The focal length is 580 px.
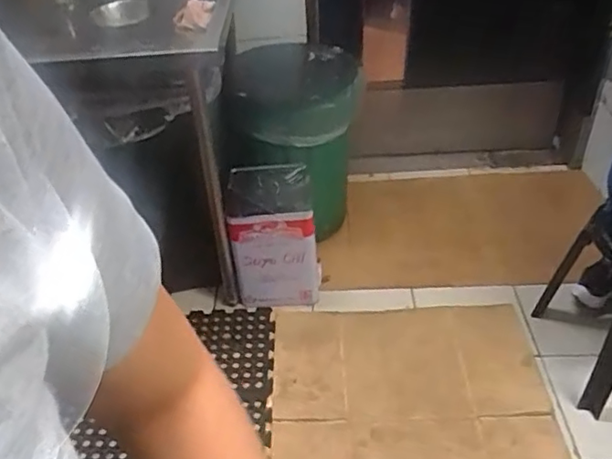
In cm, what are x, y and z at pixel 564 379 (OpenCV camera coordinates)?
(63.8, 37.0, 147.6)

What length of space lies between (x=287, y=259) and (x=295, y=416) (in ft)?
1.339

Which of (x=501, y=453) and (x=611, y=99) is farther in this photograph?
(x=611, y=99)

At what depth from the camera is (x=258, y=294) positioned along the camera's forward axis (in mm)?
1681

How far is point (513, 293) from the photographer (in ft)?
5.472

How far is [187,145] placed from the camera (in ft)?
4.843

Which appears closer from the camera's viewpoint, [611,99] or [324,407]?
[324,407]

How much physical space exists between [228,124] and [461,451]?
107.3cm

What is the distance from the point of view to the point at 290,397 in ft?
4.849

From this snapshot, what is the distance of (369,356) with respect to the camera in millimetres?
1538

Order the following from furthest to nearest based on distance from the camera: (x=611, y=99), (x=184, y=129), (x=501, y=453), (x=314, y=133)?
(x=611, y=99), (x=314, y=133), (x=184, y=129), (x=501, y=453)

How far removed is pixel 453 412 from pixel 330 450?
0.302m

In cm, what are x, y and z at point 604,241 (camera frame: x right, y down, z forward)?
(67.5, 2.7, 136.5)

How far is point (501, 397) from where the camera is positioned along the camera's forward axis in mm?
1407

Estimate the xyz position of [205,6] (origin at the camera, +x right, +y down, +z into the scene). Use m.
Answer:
(-0.239, -0.526, 1.373)

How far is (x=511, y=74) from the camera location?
6.738ft

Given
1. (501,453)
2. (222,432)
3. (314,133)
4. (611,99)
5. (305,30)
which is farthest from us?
(305,30)

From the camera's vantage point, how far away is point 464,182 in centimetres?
204.9

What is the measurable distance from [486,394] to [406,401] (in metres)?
0.188

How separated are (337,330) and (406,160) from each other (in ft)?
3.120

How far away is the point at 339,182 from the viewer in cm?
169.5

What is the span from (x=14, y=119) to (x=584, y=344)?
5.317 ft

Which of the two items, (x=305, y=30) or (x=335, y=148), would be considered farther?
(x=305, y=30)
